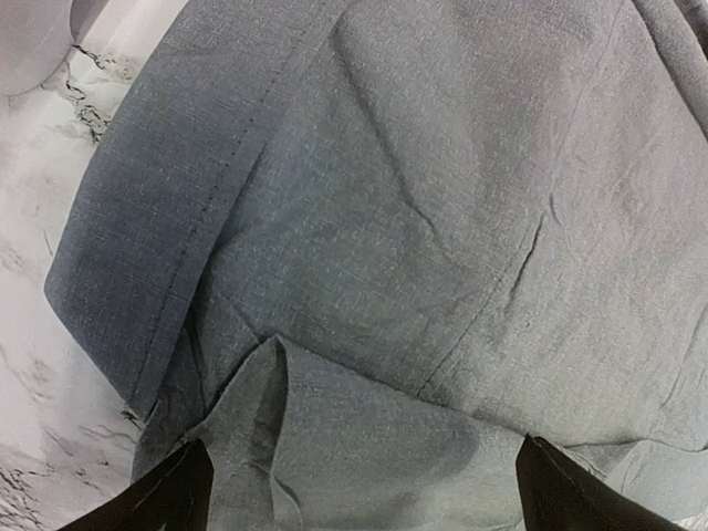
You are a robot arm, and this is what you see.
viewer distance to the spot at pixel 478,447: 5.1 in.
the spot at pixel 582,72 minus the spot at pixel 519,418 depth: -1.9 in.
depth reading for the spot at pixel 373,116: 3.9 in.
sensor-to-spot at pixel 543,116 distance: 4.1 in.
